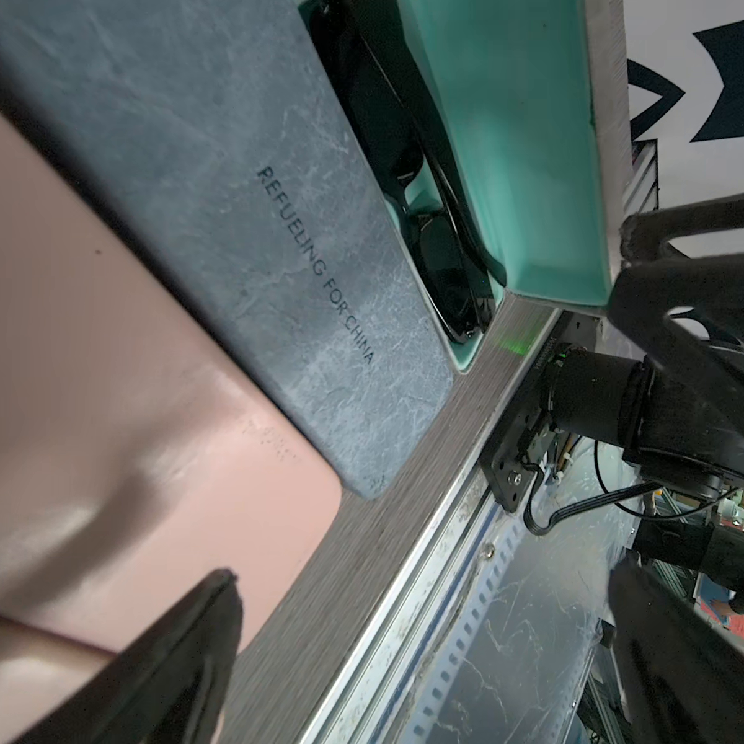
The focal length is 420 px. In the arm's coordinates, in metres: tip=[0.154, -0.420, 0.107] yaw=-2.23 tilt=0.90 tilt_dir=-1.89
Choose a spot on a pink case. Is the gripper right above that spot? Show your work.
Pink case: pixel (55, 458)
Where the gripper would land: (279, 503)
Gap right in the picture ≈ -0.050 m
Gap up in the picture ≈ 0.033 m
Picture right, in the arm's axes = (cos(yaw), sin(yaw)) = (cos(-2.23), sin(-2.23)) = (-0.612, -0.790)
Picture up, in the arm's axes = (-sin(yaw), cos(yaw)) = (0.790, -0.612)
Move = gap right * picture right + gap up * picture up = -0.050 * (-0.612, -0.790) + 0.033 * (0.790, -0.612) = (0.057, 0.019) m
Target = tip + move = (0.154, -0.420) + (0.057, 0.019) = (0.211, -0.401) m
Length of the move = sqrt(0.057^2 + 0.019^2) = 0.060 m
Lined up (within 0.02 m)? 0.060 >= 0.02, so no
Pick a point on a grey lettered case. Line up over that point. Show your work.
Grey lettered case: pixel (179, 101)
Where the gripper would land: (279, 503)
Gap right in the picture ≈ -0.020 m
Gap up in the picture ≈ 0.102 m
Picture right, in the arm's axes = (cos(yaw), sin(yaw)) = (cos(-2.23), sin(-2.23)) = (-0.612, -0.790)
Picture up, in the arm's axes = (-sin(yaw), cos(yaw)) = (0.790, -0.612)
Move = gap right * picture right + gap up * picture up = -0.020 * (-0.612, -0.790) + 0.102 * (0.790, -0.612) = (0.093, -0.047) m
Target = tip + move = (0.154, -0.420) + (0.093, -0.047) = (0.247, -0.467) m
Length of the move = sqrt(0.093^2 + (-0.047)^2) = 0.104 m
Already lined up (within 0.02 m)? 0.104 >= 0.02, so no
